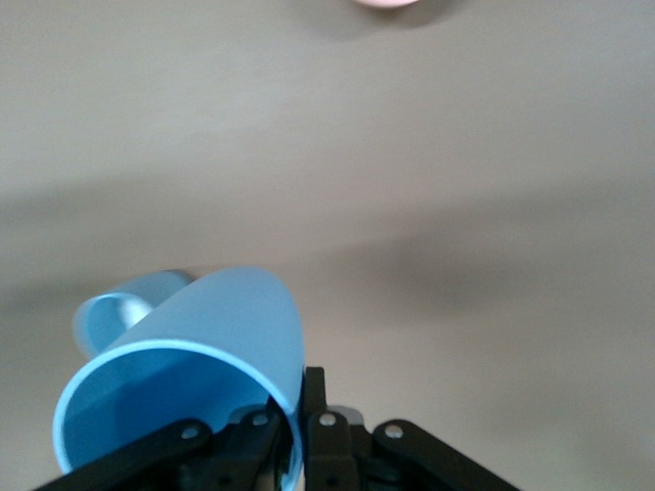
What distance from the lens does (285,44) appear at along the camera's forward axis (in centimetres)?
38.4

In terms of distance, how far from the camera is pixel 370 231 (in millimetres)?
428

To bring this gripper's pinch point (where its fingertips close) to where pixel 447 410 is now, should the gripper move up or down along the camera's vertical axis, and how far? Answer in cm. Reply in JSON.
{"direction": "down", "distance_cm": 14.1}

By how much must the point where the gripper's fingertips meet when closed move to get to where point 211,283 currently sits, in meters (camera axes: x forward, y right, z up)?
(0.028, -0.047, 0.042)

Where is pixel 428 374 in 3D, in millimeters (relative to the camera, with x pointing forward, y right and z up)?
(470, 117, -152)

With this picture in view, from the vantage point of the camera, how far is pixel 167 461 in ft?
0.323

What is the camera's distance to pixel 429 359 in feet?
1.525

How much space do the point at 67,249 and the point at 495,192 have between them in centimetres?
48.1

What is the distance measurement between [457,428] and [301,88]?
17.18 inches

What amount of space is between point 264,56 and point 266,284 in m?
0.264

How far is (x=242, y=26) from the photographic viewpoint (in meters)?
0.382

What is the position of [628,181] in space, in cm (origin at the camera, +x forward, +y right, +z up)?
(40.0, 30.5, 6.7)

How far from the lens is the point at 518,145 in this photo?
0.397m

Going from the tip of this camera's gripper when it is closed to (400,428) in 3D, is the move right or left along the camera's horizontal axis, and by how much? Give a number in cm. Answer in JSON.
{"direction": "right", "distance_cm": 3.0}

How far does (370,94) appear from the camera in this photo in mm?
392

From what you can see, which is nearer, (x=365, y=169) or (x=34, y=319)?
(x=365, y=169)

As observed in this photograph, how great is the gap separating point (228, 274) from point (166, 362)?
54 mm

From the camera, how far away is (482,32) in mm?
371

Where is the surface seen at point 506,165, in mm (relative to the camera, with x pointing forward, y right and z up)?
(402, 180, 84)

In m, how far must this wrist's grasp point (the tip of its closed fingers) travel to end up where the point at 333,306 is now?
0.290

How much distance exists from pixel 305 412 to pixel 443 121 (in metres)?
0.345

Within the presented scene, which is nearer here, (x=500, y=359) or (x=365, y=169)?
(x=365, y=169)

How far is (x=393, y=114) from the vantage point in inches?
15.56

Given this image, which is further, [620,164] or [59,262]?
[59,262]

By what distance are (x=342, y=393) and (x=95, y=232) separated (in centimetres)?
34.4

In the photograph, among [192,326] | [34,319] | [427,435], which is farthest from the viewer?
[34,319]

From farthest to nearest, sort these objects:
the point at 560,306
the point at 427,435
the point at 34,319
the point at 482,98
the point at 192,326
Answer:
the point at 34,319
the point at 560,306
the point at 482,98
the point at 192,326
the point at 427,435
